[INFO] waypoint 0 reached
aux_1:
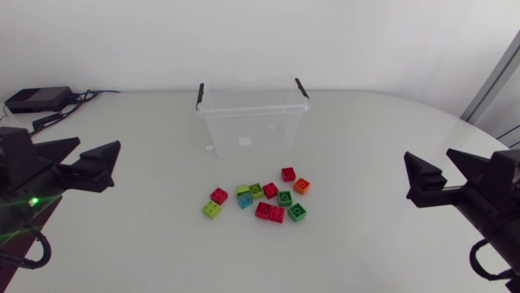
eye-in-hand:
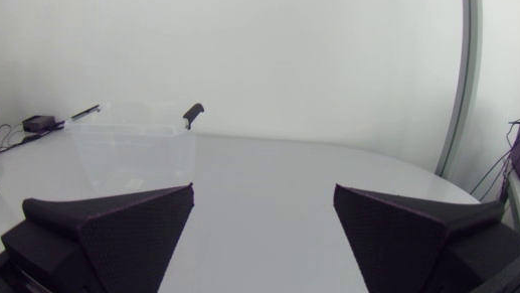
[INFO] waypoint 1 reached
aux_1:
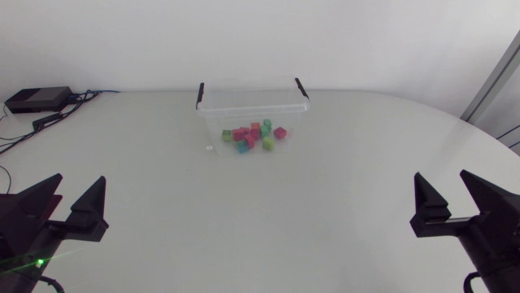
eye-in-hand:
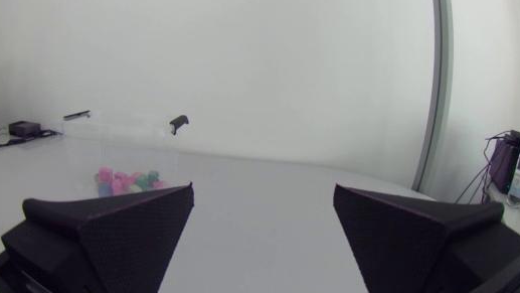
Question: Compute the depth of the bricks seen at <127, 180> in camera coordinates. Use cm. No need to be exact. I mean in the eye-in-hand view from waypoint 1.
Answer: 40

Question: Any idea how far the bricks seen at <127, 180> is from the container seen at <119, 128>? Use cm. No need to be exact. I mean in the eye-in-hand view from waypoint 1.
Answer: 11

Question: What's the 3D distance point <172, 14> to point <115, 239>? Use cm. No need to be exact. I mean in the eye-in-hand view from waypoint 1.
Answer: 85

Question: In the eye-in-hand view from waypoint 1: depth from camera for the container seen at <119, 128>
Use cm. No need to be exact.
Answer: 35

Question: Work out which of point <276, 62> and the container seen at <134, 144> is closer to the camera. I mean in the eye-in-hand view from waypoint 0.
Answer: container seen at <134, 144>

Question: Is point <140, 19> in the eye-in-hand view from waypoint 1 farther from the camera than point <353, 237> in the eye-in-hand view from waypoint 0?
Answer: yes

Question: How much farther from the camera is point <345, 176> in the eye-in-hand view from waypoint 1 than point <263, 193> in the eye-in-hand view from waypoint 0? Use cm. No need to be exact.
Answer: 22

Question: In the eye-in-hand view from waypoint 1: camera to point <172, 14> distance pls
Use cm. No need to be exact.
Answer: 68

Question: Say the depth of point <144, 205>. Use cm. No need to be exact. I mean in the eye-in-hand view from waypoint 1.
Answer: 6

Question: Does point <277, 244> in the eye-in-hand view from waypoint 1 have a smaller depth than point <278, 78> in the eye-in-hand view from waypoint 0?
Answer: yes

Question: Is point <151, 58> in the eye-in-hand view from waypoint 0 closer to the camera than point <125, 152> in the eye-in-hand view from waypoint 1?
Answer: no

